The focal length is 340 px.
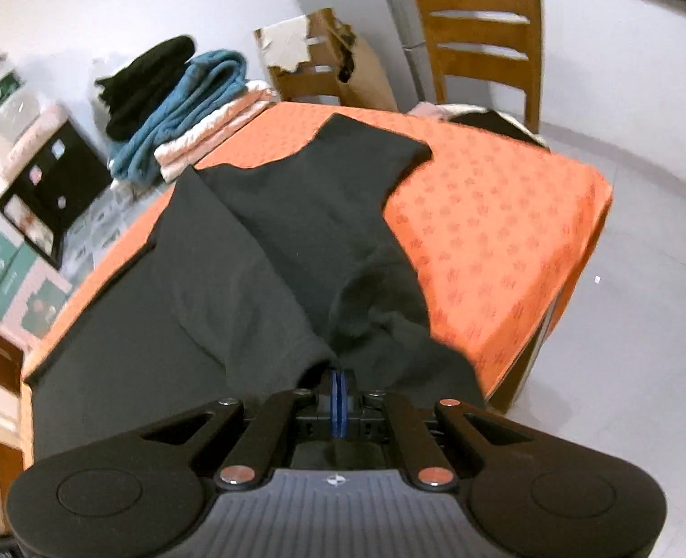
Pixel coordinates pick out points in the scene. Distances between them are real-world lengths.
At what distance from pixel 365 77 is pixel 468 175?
0.771 meters

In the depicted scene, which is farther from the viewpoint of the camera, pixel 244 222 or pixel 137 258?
pixel 137 258

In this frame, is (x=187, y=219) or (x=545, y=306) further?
(x=187, y=219)

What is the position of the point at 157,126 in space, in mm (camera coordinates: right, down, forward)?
(-348, -293, 525)

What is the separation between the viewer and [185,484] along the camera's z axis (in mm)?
48

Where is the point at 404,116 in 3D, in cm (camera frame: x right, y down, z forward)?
(8.3, -22.1, 41.7)

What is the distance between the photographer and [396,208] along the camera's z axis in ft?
1.017

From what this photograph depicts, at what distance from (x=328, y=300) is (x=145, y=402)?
0.206m

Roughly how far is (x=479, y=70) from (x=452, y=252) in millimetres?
902

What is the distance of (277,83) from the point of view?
1.204 meters

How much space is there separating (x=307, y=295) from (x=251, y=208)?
15.6 centimetres

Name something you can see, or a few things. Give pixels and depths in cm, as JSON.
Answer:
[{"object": "T-shirt", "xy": [300, 269], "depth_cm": 29.8}, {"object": "cloth", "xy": [504, 224], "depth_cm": 25.6}, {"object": "torn cardboard box", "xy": [327, 61], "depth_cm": 97.6}]

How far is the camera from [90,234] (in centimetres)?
66.7

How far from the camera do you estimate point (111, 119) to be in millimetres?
497

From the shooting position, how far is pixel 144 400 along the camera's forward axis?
27.3cm

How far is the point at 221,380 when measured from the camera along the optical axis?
0.257 metres

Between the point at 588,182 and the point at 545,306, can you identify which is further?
the point at 588,182

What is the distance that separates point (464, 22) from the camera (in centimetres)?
73.7
